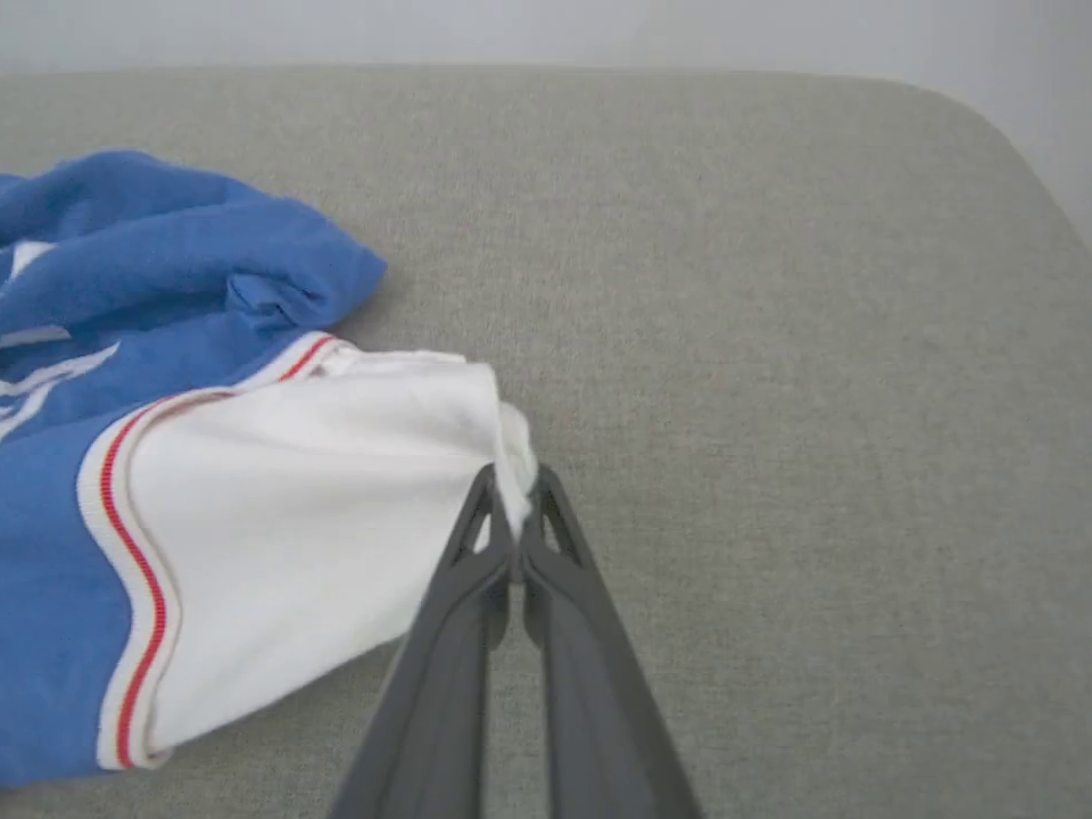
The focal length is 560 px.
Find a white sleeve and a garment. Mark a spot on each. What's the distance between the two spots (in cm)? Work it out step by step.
White sleeve: pixel (300, 476), depth ≈ 13.8 cm
Garment: pixel (68, 365), depth ≈ 20.2 cm
Offset in the image plane ≈ 11.5 cm
Depth offset = 20.2 − 13.8 = 6.4 cm
Distance = √(offset in the image plane² + depth offset²) = √(11.5² + 6.4²) = 13.2 cm
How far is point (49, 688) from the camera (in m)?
0.141
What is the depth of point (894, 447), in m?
0.212
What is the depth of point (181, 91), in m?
0.342
